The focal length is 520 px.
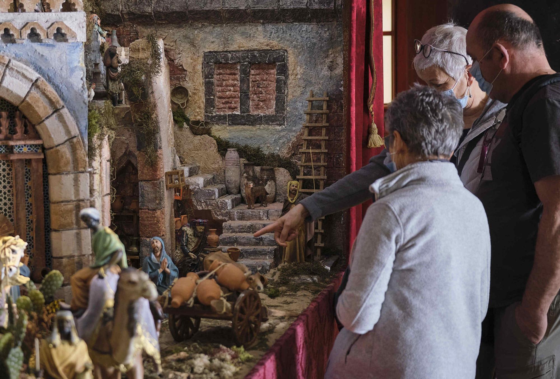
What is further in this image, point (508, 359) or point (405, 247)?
point (508, 359)

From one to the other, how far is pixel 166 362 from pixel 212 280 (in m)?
0.41

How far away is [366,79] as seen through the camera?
372 centimetres

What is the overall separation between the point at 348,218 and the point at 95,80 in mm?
4205

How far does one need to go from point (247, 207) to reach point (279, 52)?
6.59 ft

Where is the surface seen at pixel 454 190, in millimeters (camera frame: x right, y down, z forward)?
(551, 4, 1634)

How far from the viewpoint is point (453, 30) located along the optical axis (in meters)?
2.60

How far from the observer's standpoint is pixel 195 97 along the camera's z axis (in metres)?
6.97

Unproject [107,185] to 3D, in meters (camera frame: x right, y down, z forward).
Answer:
(-1.50, -0.03, 4.51)

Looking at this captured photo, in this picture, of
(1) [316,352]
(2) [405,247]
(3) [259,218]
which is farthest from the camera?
(3) [259,218]

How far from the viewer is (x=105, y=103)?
473 centimetres

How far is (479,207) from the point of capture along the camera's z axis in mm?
1673

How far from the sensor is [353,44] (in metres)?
3.56

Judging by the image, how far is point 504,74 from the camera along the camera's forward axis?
204 centimetres

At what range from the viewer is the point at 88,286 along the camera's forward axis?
1697mm

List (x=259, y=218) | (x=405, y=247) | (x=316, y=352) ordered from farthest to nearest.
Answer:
(x=259, y=218), (x=316, y=352), (x=405, y=247)

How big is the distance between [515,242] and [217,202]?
4.60m

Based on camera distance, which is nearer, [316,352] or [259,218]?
[316,352]

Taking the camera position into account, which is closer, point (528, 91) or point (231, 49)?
point (528, 91)

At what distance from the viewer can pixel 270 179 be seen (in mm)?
6523

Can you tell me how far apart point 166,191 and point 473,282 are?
4.93 metres

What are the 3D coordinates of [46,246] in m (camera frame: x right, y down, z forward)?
(-1.84, 0.45, 4.08)

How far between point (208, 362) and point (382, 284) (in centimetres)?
105
